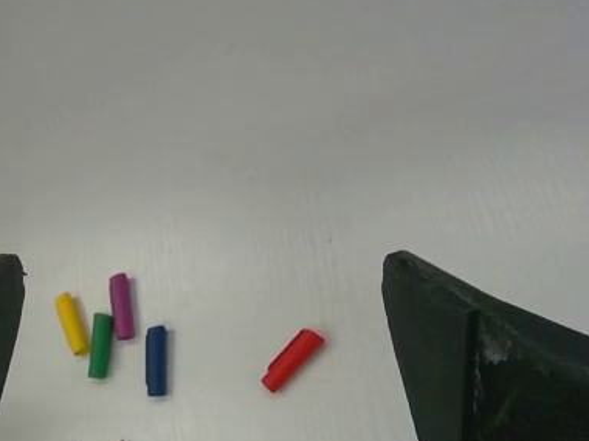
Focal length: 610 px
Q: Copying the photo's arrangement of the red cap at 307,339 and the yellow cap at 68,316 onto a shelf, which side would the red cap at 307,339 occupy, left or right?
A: right
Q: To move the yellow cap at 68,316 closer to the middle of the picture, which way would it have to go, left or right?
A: right
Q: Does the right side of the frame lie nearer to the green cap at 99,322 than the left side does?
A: no
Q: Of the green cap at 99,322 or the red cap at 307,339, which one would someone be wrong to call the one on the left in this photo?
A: the red cap
